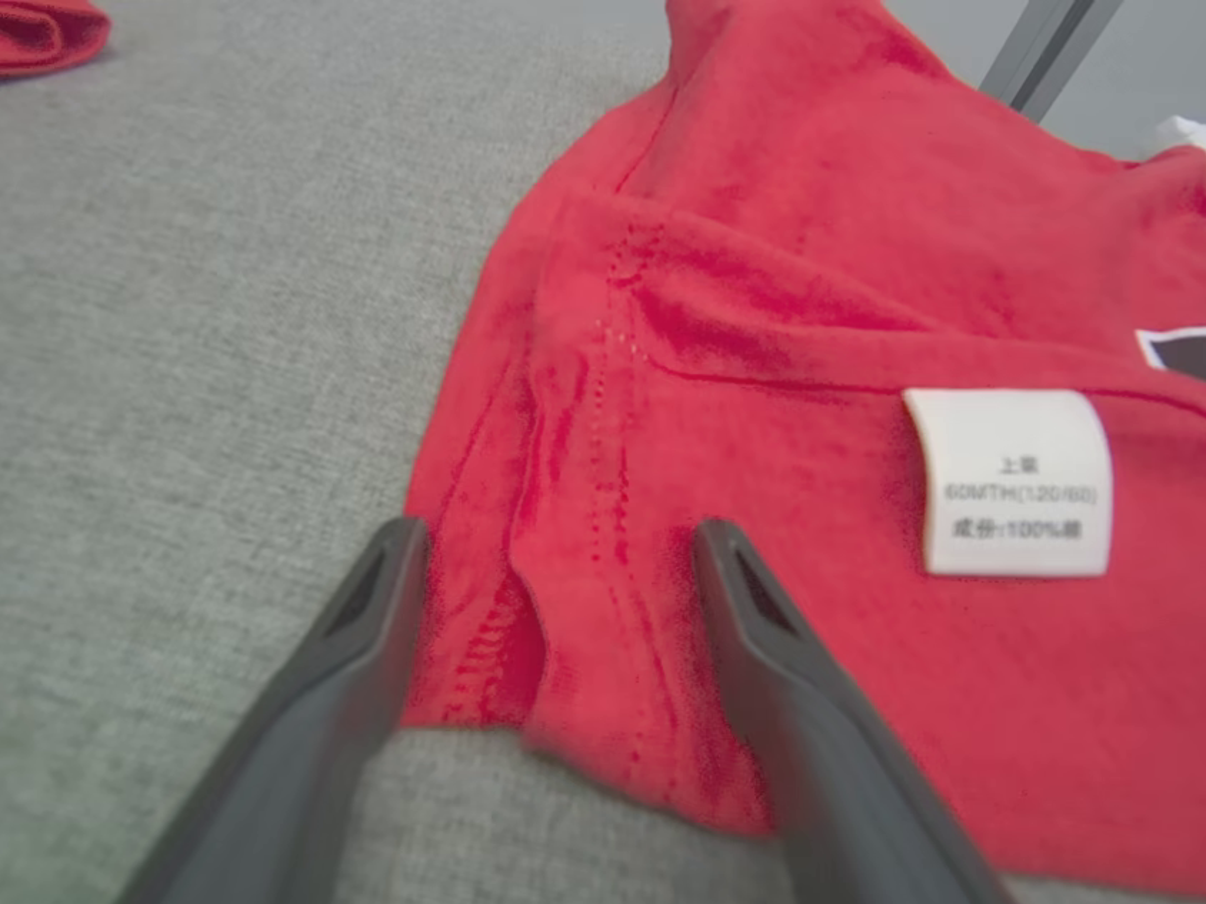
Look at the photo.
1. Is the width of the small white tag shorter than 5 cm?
Yes.
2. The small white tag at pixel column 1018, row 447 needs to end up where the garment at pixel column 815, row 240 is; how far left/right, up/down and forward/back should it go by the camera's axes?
Left by 1.7 cm, up by 4.5 cm and forward by 4.0 cm.
